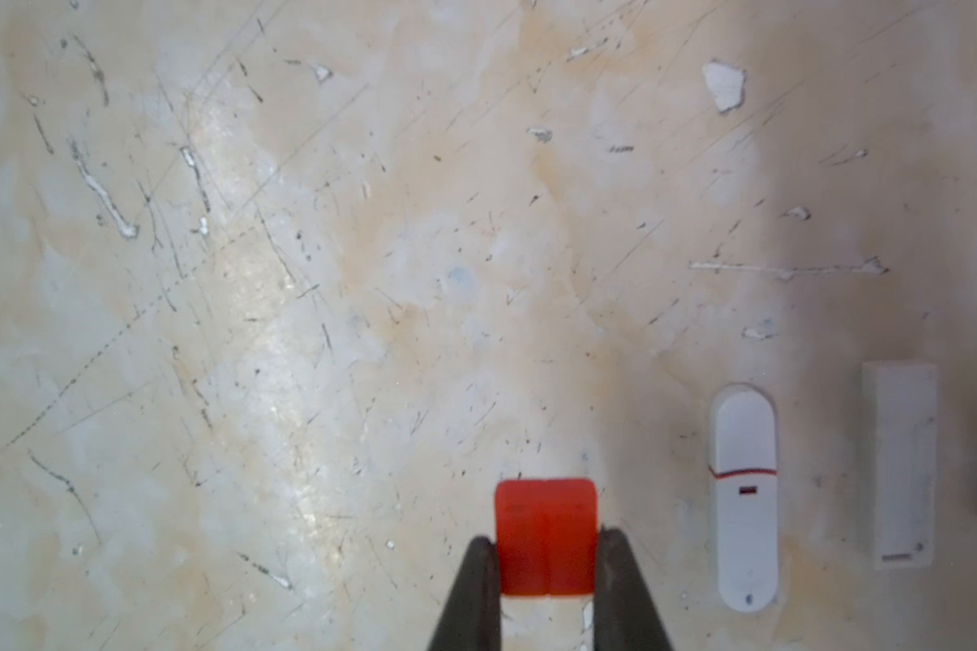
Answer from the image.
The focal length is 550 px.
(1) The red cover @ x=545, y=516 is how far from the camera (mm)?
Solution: Looks like 90 mm.
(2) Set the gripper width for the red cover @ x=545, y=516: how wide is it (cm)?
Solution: It's about 1.7 cm across.
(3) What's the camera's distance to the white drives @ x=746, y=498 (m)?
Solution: Somewhere near 0.153 m.
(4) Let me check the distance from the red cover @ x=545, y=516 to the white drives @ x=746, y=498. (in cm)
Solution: roughly 8.8 cm
